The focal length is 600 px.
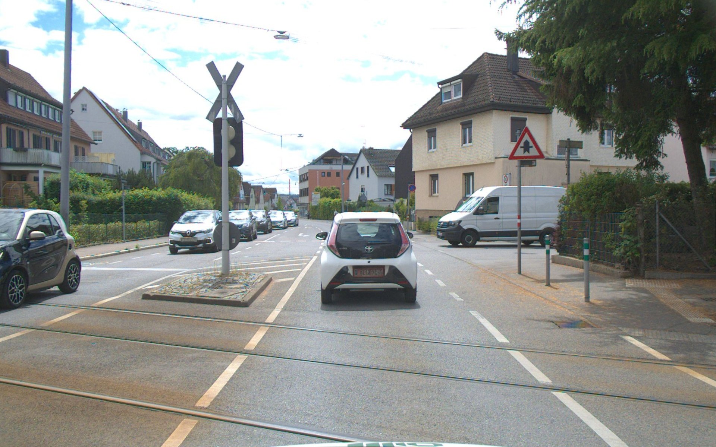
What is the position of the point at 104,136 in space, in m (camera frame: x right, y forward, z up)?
(-27.12, 62.98, 8.27)

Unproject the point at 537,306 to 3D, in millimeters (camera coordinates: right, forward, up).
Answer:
(2778, 9653, -1323)

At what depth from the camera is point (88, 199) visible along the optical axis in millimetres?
36836

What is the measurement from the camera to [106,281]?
13.3m

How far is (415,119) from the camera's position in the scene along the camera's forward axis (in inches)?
1609

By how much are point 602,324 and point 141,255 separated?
60.2 feet

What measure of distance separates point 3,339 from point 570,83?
499 inches

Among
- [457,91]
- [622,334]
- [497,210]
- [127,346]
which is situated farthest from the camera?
[457,91]

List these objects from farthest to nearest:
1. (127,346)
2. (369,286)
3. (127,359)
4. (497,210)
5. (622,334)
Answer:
(497,210) > (369,286) > (622,334) > (127,346) > (127,359)

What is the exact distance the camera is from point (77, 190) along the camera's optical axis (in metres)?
38.0

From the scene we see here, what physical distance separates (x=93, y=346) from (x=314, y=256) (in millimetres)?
13558

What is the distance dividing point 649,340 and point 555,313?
1.91 m

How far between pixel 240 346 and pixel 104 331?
6.85ft

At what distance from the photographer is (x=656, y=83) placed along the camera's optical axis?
14.3 meters

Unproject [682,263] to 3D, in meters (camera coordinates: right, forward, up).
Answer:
(6.14, 11.61, -0.80)

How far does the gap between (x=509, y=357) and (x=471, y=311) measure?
2506mm

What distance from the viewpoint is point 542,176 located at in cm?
3419

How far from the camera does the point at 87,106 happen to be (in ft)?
206

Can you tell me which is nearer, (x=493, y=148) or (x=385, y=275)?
(x=385, y=275)

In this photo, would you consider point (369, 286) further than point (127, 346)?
Yes

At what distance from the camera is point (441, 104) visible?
38758mm

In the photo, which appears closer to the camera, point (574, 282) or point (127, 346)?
point (127, 346)

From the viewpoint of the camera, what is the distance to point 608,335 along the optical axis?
7.51m
